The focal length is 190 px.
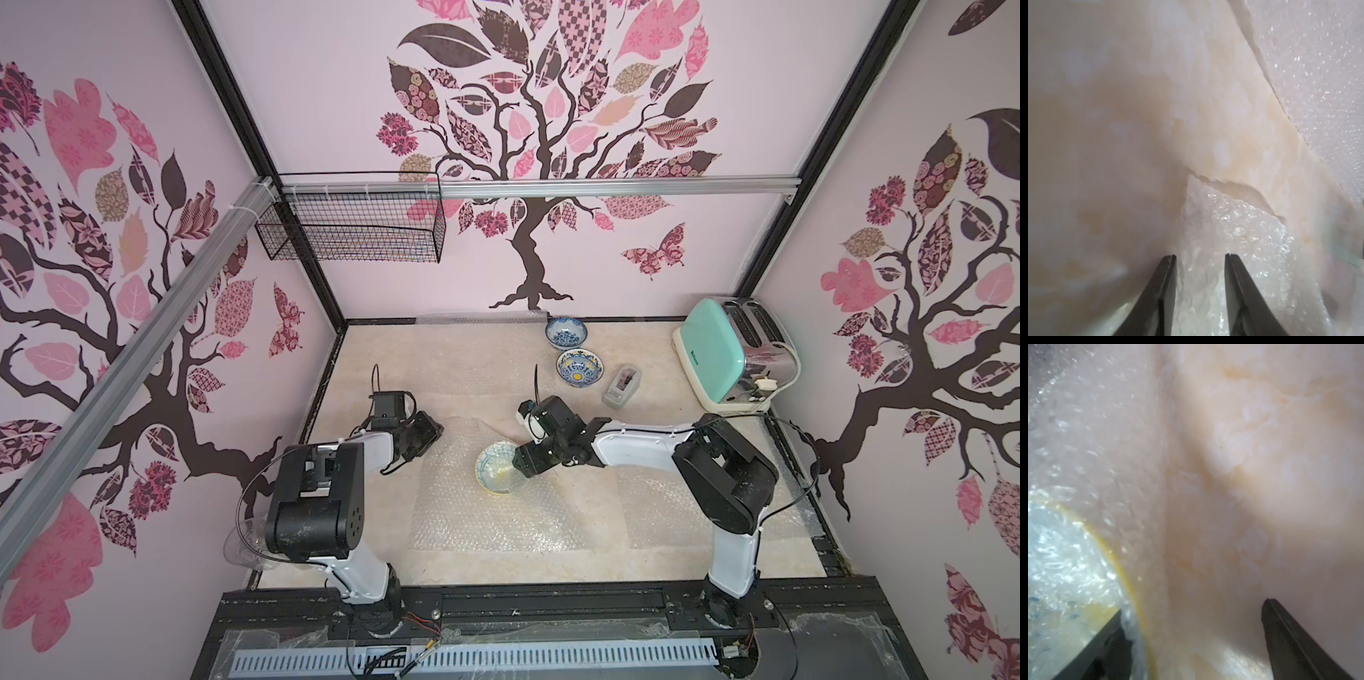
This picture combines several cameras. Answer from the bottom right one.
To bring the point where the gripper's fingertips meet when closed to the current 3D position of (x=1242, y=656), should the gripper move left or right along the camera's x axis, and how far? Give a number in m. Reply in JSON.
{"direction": "right", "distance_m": 0.022}

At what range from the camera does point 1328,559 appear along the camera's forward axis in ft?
0.297

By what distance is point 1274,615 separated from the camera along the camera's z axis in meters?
0.083

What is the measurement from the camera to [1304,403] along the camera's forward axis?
97 millimetres

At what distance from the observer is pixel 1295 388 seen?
0.099 metres

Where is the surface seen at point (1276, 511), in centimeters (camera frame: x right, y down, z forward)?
(4.3, 0.0, 9.9)

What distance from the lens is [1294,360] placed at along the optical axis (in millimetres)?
100

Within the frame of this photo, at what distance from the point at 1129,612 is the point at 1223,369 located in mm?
134

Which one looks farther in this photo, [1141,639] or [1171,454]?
[1171,454]

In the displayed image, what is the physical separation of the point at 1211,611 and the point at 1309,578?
0.055 meters

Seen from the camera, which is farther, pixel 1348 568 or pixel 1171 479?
pixel 1171 479

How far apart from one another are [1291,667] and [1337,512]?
67mm

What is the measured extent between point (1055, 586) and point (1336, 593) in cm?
14.0

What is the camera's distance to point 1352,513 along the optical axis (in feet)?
0.289

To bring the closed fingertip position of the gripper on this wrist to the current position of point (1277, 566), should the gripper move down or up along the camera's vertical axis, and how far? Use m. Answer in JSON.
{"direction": "up", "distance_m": 0.022}

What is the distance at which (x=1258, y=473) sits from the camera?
103mm

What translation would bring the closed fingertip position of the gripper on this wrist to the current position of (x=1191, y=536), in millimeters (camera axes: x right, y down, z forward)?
(-6, -35, 18)

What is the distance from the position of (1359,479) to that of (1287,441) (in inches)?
1.50

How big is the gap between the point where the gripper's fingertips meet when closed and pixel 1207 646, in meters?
0.026

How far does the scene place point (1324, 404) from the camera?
0.094m

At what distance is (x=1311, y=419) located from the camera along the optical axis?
96mm

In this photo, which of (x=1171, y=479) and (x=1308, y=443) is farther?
(x=1171, y=479)

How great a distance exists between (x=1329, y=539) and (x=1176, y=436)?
10.2 cm

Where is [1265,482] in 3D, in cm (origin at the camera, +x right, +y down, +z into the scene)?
(3.8, -1.5, 10.2)

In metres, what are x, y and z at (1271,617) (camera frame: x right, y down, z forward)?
(0.035, 0.045, 0.087)
